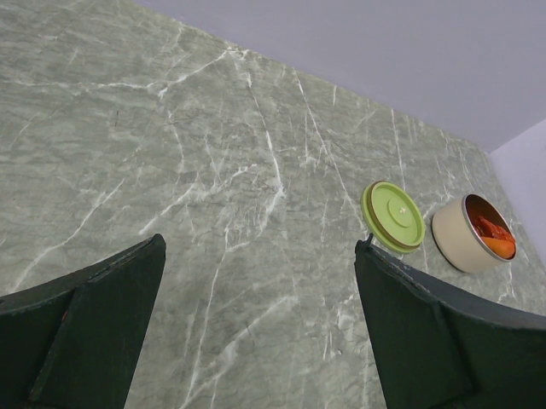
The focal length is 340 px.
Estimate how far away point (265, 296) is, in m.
0.330
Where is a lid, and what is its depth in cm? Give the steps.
Pixel: (395, 228)
Endpoints: (369, 186), (416, 247)
Size in pixels = √((416 - 369)² + (247 - 186)²) = 77 px
True size ≈ 10.9 cm
Distance from the camera = focal length · true size / size in pixels = 340 · 10.9 / 77 = 48.1 cm
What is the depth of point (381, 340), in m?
0.113
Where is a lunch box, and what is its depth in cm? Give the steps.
Pixel: (471, 244)
Endpoints: (455, 200), (489, 268)
Size in pixels = √((489 - 455)² + (268 - 200)²) = 76 px
True size ≈ 11.0 cm
Distance from the camera = focal length · true size / size in pixels = 340 · 11.0 / 76 = 49.2 cm
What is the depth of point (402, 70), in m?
0.607
